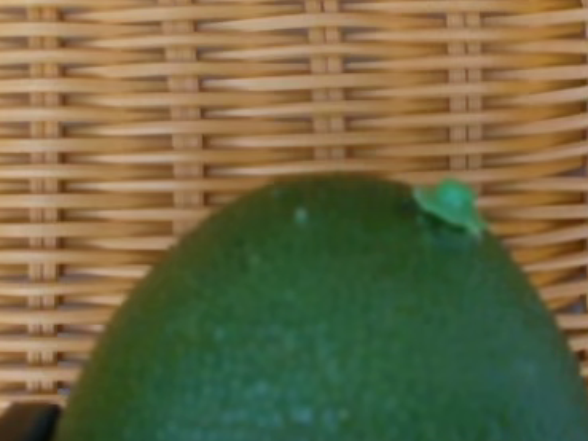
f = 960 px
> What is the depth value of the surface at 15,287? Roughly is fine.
The camera is 8 inches from the surface at 15,287.
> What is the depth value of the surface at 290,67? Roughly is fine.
The camera is 8 inches from the surface at 290,67.
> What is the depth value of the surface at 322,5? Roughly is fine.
The camera is 8 inches from the surface at 322,5.
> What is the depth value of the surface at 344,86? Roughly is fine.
The camera is 8 inches from the surface at 344,86.
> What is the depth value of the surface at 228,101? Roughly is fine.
The camera is 8 inches from the surface at 228,101.
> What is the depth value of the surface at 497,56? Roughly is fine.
The camera is 8 inches from the surface at 497,56.
